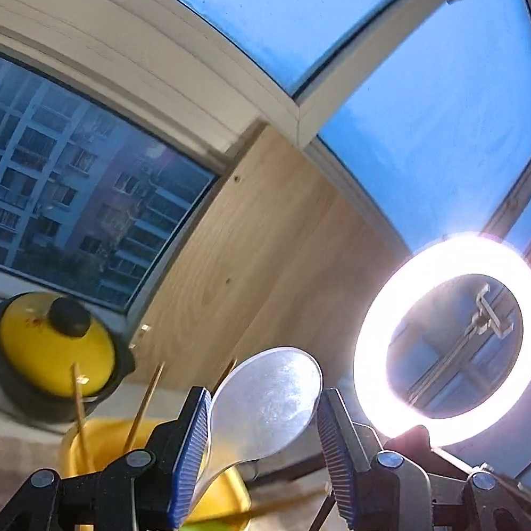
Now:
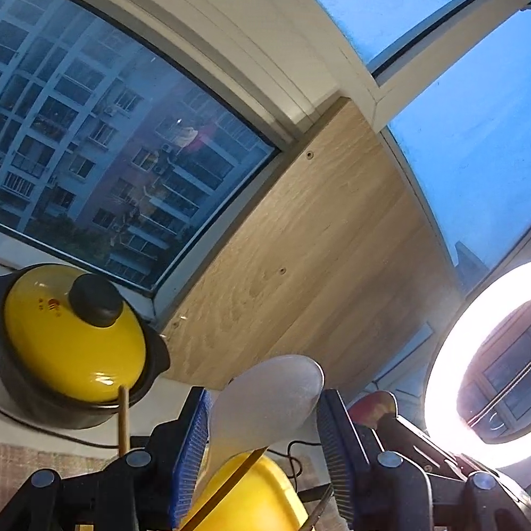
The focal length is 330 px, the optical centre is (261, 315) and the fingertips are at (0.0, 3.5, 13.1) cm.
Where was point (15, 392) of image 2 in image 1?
[12, 395]
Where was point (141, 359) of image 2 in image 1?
[109, 364]
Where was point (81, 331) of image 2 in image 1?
[61, 342]
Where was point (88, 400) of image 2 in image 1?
[71, 397]
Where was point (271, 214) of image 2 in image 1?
[210, 232]
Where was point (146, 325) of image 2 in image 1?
[117, 338]
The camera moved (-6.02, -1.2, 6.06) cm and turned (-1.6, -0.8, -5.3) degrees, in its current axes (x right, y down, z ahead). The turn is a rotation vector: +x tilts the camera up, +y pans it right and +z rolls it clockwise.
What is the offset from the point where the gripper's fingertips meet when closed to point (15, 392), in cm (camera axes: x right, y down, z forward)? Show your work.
Match in image 1: (12, 395)
Lens distortion: large, but it mostly cancels out here
With the camera's turn undone = (12, 395) rotated by (1.6, 0.8, 5.3) degrees = (15, 362)
Shift in y = 362 - 392 = -30 px
Pixels from centre = 362 - 315 = 47 px
Depth = (focal length * move down - pixels from centre * move ahead) / shift = (330 * (-1.2) - 47 * 6.06) / (-30) = (-396 - 284.82) / (-30) = -680.82 / (-30) = 22.7 cm
Right of the camera: about -21.9 cm
Down from the camera: about 6.9 cm
From the fingertips = (right, down, depth) - fingertips = (-21.9, 6.9, 22.7) - (0.0, 3.5, 13.1) = (-21.9, 3.4, 9.6) cm
Between the fingers? no
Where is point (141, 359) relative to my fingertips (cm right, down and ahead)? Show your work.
Match in image 1: (109, 364)
Lens distortion: too large to triangulate
Depth by eye: about 29.9 cm
Right of the camera: about -11.5 cm
Down from the camera: about 4.3 cm
From the fingertips = (right, down, depth) - fingertips = (-11.5, 4.3, 29.9) - (0.0, 3.5, 13.1) = (-11.5, 0.8, 16.8) cm
Between the fingers? no
